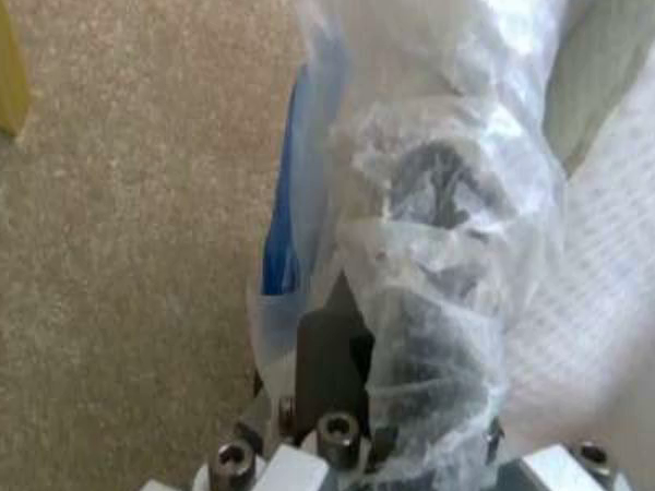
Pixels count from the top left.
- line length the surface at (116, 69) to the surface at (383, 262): 37.6 centimeters
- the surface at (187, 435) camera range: 34.8 centimeters
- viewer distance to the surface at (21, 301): 33.9 centimeters
